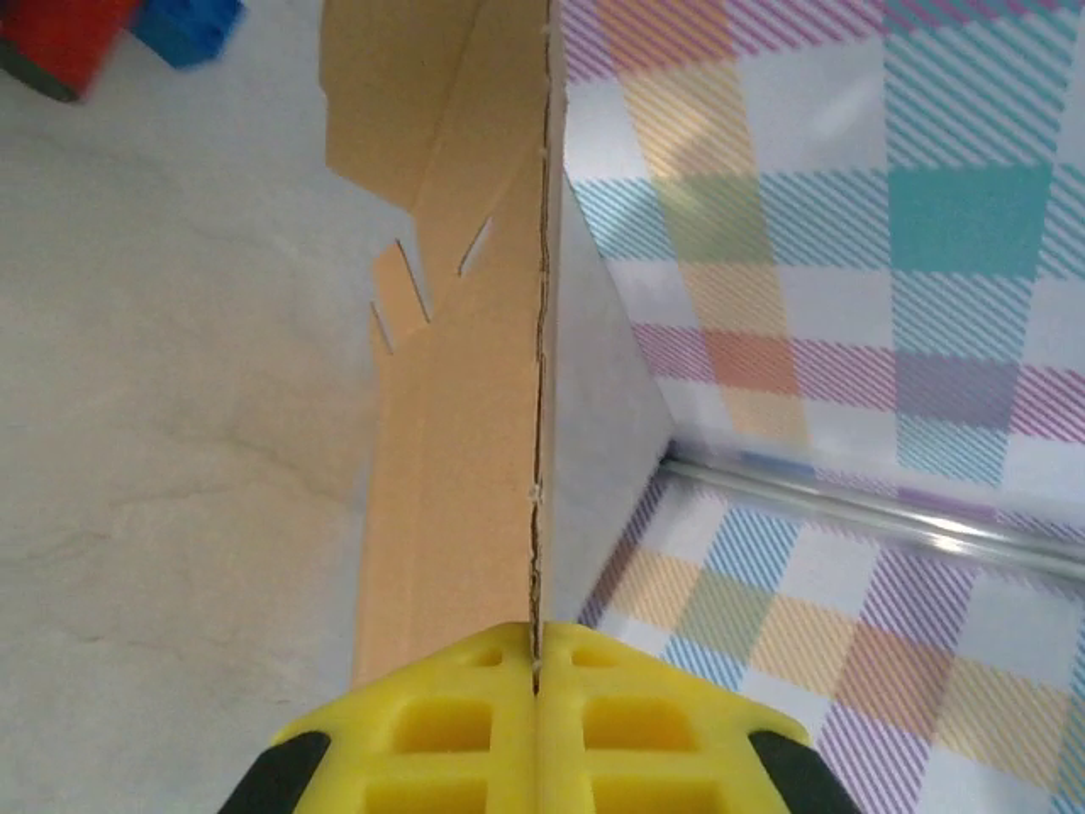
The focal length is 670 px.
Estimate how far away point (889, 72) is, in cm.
38.2
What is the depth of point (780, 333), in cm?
60.3
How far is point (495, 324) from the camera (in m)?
0.133
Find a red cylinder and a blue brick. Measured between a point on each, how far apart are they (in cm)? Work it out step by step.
Red cylinder: at (55, 41), depth: about 25.5 cm
Blue brick: at (187, 33), depth: about 28.9 cm
Difference across the image: about 4.0 cm
Depth difference = 28.9 - 25.5 = 3.4 cm
Distance = sqrt(difference across the image^2 + depth difference^2) = sqrt(4.0^2 + 3.4^2) = 5.2 cm
